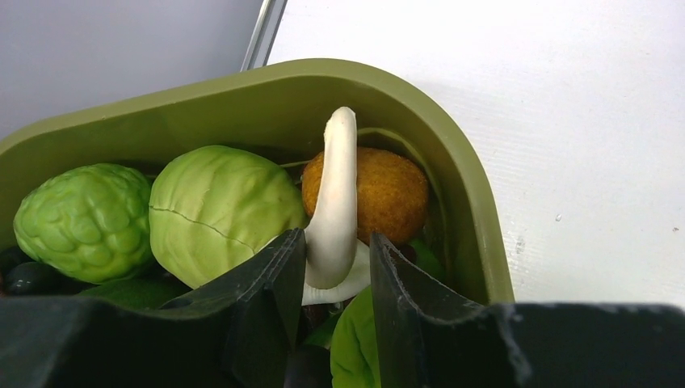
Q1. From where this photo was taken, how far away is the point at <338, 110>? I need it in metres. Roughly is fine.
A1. 0.15m.

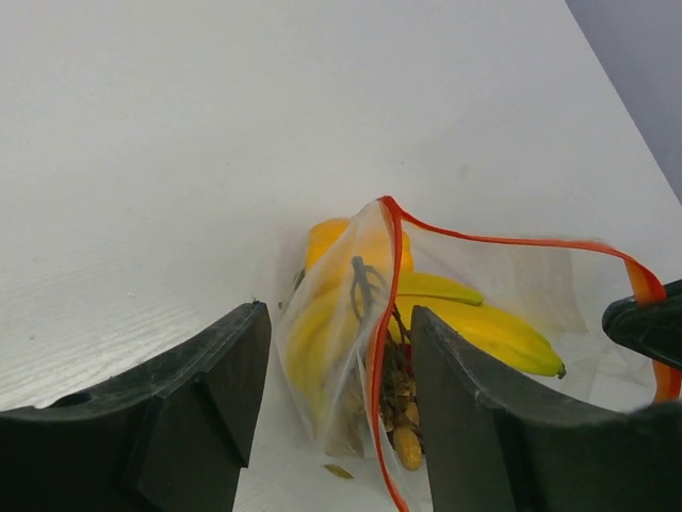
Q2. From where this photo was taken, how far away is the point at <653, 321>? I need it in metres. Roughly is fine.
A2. 0.18m.

